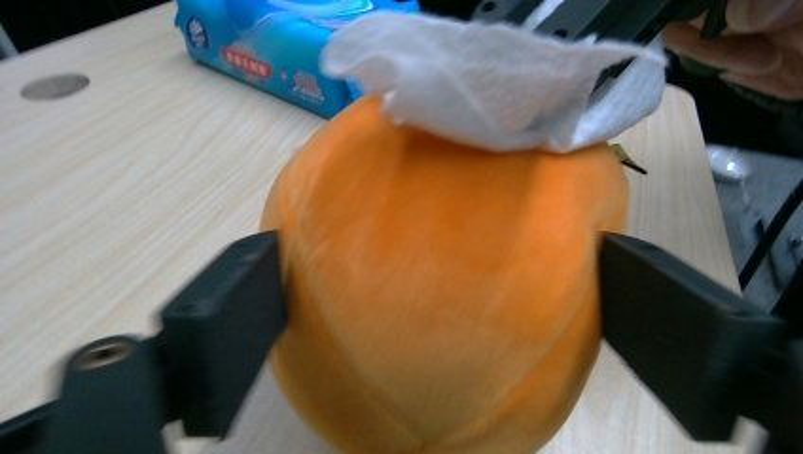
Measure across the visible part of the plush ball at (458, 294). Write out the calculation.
Physical size ≈ 6.7 cm
Opposite edges: (283, 258), (599, 323)
Apparent size = √((599 - 283)² + (323 - 258)²) = 323 px
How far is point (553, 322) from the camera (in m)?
0.076
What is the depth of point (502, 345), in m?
0.074
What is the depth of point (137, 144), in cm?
28.8
